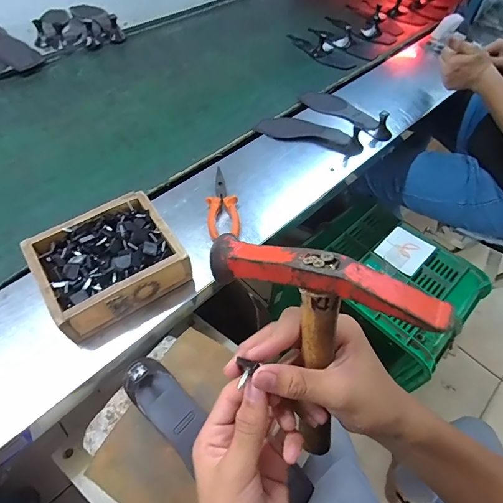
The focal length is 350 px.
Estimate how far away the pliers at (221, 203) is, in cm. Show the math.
Edge pixels: (219, 166), (212, 239)
Actual span parallel to the image plane ~ 12.7 cm
Span in the image = sqrt((219 - 212)**2 + (239 - 166)**2) = 73 px
Distance from the camera = focal length * actual span / span in the image = 350 * 12.7 / 73 = 60.9 cm
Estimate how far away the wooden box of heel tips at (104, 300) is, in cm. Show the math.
Edge pixels: (43, 298), (169, 227)
Actual span parallel to the image plane ~ 20.8 cm
Span in the image = sqrt((169 - 43)**2 + (298 - 227)**2) = 145 px
Distance from the camera = focal length * actual span / span in the image = 350 * 20.8 / 145 = 50.2 cm
